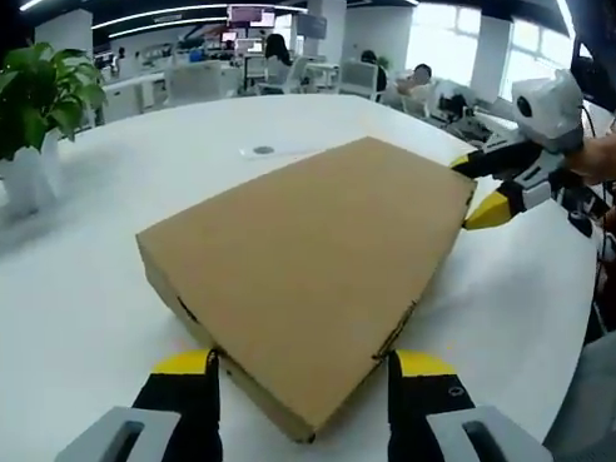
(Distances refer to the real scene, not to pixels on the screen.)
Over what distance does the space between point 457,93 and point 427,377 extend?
5.044 m

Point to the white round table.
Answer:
(49,287)

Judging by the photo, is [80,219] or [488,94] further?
[488,94]

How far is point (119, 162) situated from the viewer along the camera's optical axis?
0.440m

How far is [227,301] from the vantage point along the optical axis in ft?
0.380

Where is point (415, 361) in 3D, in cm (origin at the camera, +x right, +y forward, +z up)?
(4.5, 9.4, -5.3)

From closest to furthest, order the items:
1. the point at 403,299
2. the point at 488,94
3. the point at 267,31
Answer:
the point at 403,299, the point at 267,31, the point at 488,94

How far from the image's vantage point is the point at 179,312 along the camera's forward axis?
0.130 metres

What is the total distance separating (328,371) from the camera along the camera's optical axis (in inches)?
3.75

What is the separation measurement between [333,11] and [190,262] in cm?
706.0

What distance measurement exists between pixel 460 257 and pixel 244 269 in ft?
0.918

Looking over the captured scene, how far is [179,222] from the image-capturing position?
0.155m

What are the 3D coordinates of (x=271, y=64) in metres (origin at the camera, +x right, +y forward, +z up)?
(-0.361, 2.322, 1.706)

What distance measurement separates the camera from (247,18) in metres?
2.474

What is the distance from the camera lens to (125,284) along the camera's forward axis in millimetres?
220

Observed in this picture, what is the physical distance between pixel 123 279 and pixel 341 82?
3.268m

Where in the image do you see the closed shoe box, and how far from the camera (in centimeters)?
(306, 262), 13.9 centimeters

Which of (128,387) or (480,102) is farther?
(480,102)

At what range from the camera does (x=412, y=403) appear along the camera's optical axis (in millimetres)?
67
